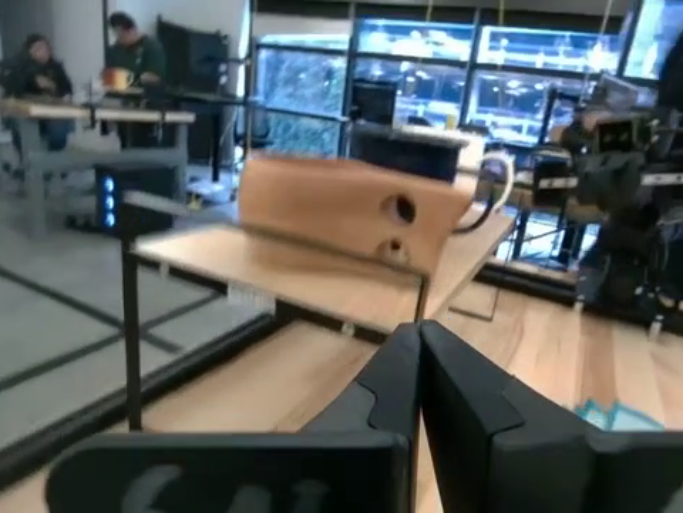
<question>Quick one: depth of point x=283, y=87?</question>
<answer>508 centimetres</answer>
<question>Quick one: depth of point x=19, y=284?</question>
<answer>245 centimetres</answer>
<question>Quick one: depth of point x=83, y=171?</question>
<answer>318 centimetres</answer>
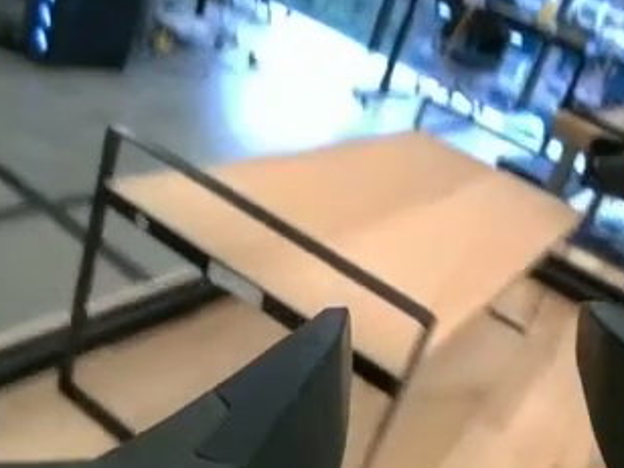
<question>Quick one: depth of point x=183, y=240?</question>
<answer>35 centimetres</answer>
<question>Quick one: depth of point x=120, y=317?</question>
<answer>49 centimetres</answer>
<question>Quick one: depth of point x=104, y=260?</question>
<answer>206 centimetres</answer>
